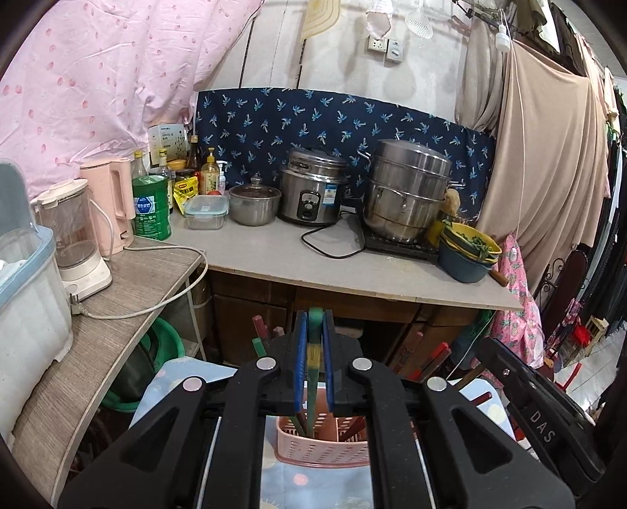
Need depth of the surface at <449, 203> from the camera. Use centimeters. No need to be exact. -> roughly 82 centimetres
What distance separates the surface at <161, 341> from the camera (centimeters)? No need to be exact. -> roughly 57 centimetres
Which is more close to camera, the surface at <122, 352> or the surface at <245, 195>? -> the surface at <122, 352>
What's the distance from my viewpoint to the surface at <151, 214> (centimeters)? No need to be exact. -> roughly 56 centimetres
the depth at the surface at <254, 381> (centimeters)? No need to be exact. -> roughly 7 centimetres
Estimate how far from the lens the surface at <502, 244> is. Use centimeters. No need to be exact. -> roughly 91 centimetres
